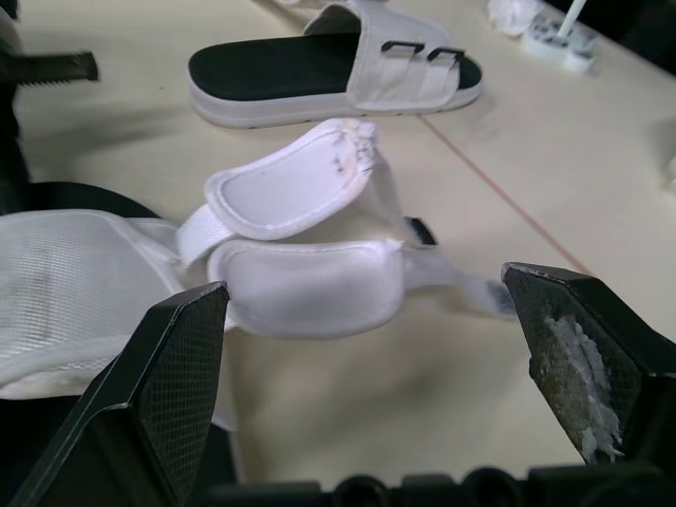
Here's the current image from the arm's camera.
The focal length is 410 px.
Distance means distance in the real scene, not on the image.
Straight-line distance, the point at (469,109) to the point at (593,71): 0.223 m.
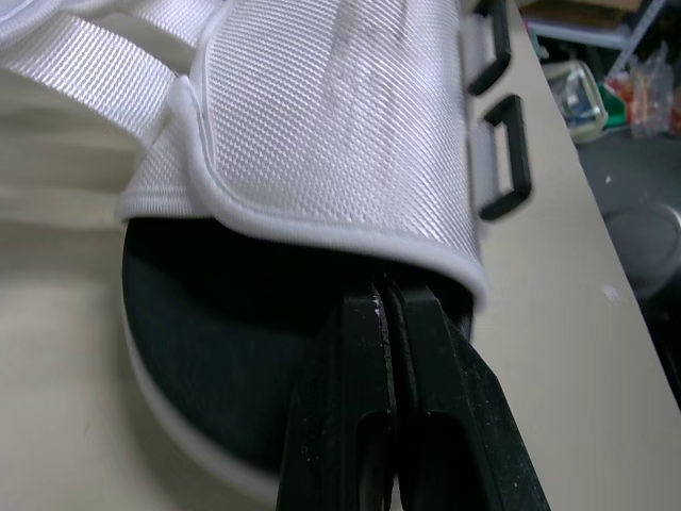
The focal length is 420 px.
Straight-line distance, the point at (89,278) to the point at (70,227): 0.023 m.
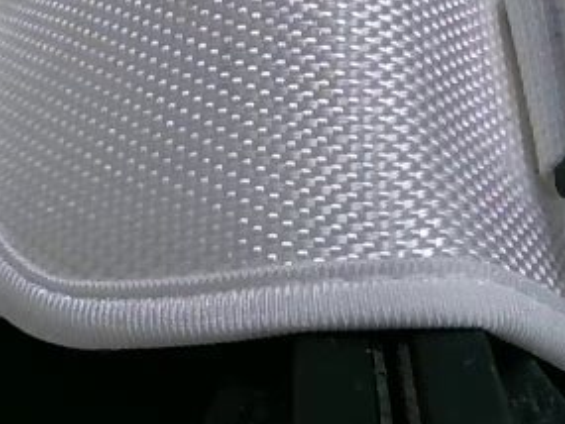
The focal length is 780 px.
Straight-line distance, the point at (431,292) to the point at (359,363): 0.009 m.
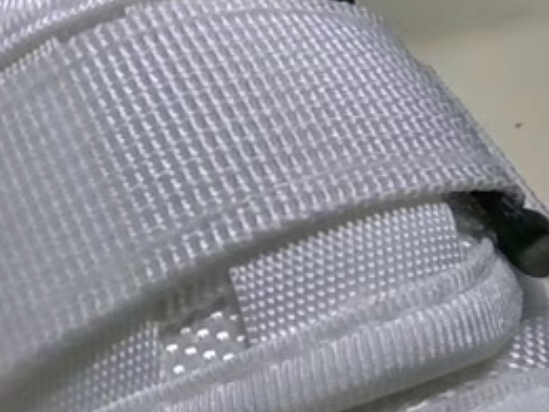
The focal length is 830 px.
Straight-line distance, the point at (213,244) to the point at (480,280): 0.022 m.
